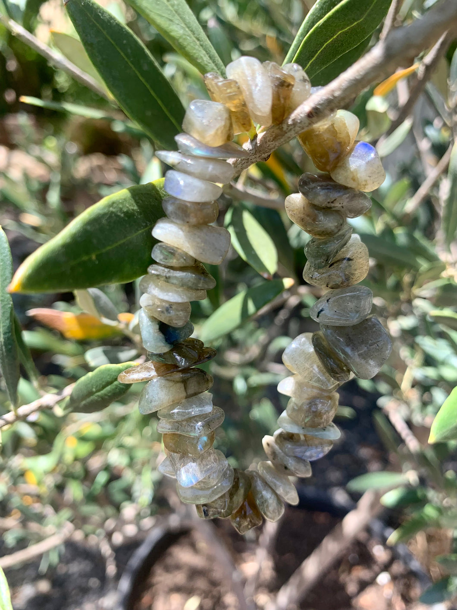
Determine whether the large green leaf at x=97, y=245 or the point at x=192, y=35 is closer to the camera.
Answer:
large green leaf at x=97, y=245
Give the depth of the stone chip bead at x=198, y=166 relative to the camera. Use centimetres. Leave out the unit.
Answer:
7.7
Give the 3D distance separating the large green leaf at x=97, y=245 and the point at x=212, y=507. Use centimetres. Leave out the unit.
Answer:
5.6
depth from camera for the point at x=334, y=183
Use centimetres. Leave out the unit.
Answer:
8.4
